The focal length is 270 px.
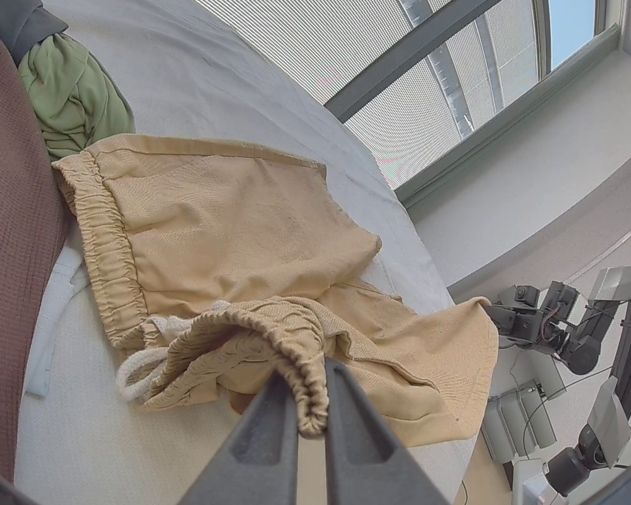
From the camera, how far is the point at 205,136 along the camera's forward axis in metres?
0.303

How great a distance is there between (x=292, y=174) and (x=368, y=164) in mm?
916

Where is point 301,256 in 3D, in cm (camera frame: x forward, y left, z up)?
(31.4, 1.6, -0.5)

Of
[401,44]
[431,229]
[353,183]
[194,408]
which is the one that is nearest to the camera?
[194,408]

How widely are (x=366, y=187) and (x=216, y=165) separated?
702mm

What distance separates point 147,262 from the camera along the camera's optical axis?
0.497 ft

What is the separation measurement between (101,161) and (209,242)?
0.103 m

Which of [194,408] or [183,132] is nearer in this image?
[194,408]

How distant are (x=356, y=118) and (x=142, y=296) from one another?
1.602 metres

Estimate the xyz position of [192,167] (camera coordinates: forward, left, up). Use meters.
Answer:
(0.239, 0.121, 0.082)

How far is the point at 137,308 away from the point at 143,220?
59 mm

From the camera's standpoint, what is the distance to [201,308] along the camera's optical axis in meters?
0.179

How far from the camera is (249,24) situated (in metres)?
0.892

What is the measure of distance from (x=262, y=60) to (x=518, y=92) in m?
2.102

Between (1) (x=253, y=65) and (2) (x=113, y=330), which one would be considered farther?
(1) (x=253, y=65)

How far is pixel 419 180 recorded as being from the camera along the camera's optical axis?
209.0 centimetres

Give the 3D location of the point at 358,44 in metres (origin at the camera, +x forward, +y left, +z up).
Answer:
(1.143, -0.236, 1.082)

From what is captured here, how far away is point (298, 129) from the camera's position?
0.643 meters

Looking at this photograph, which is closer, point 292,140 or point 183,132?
point 183,132

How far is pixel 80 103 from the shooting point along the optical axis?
140 millimetres

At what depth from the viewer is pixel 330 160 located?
71.2 cm

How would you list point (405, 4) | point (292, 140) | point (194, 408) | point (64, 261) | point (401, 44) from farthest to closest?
1. point (401, 44)
2. point (405, 4)
3. point (292, 140)
4. point (194, 408)
5. point (64, 261)

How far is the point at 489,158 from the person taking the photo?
1.881 meters
